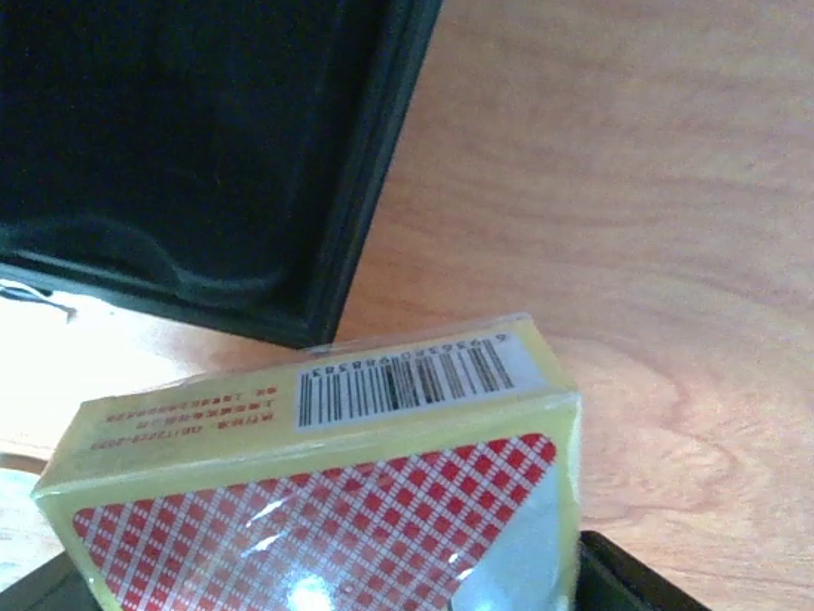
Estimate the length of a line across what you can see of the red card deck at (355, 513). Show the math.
Physical size ≈ 6.4 cm
Opposite edges: (43, 513), (578, 513)
Apparent size = 578 − 43 = 535 px
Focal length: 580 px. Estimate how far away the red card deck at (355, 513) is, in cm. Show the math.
Distance from the camera = focal length × physical size ÷ apparent size = 580 × 6.4 ÷ 535 = 6.9 cm
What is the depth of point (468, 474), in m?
0.066
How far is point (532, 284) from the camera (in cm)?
12.0
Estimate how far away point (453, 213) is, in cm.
11.3
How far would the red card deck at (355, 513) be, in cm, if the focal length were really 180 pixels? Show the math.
Distance from the camera = focal length × physical size ÷ apparent size = 180 × 6.4 ÷ 535 = 2.2 cm
